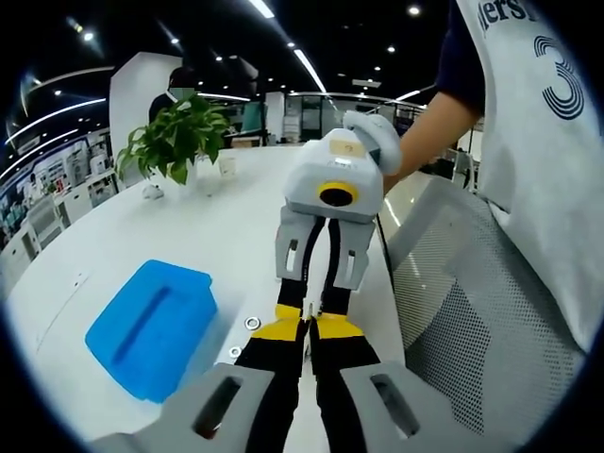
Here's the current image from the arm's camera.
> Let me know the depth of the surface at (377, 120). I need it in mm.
~128 millimetres
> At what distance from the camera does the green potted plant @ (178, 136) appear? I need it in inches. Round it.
~16 inches
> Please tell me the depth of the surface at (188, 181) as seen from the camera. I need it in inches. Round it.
~23 inches
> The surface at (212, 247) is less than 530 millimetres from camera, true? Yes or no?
Yes
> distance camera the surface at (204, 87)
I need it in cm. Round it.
~404 centimetres
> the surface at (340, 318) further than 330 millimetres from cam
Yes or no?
No
